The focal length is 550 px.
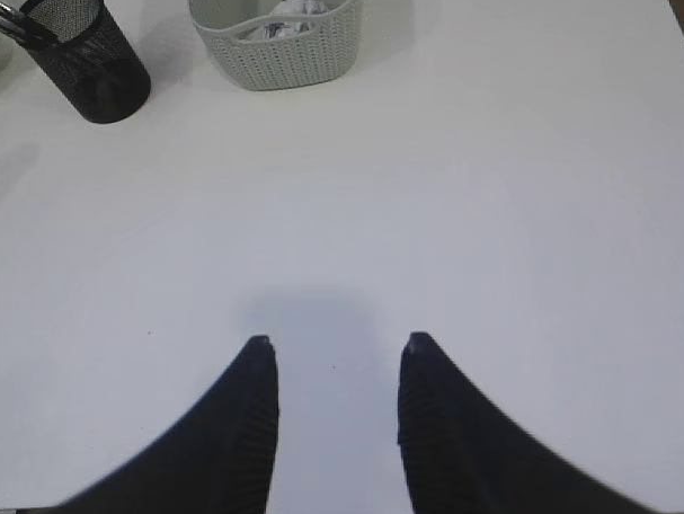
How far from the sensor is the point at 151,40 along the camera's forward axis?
1.935 ft

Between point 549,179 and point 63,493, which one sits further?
point 549,179

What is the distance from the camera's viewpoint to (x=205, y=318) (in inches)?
17.67

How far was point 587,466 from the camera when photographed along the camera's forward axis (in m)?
0.371

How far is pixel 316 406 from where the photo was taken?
0.409m

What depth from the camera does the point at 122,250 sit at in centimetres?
48.6

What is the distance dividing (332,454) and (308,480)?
24mm

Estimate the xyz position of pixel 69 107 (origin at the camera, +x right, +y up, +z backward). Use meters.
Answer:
(-0.280, 0.153, -0.565)

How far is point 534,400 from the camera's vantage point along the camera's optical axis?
0.391 metres

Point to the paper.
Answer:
(291, 11)

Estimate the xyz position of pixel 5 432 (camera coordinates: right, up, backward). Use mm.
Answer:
(-260, -135, -434)

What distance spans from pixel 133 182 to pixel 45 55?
0.414 ft

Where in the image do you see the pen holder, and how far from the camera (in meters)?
(83, 59), 0.477 meters

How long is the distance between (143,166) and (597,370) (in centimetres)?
42.1

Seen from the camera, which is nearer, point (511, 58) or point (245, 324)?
point (245, 324)

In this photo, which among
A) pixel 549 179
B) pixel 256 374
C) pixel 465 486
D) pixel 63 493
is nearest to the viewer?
pixel 465 486

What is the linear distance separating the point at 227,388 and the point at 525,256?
1.235 feet

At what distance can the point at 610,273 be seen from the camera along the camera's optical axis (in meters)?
0.418

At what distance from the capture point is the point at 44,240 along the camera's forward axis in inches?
19.73
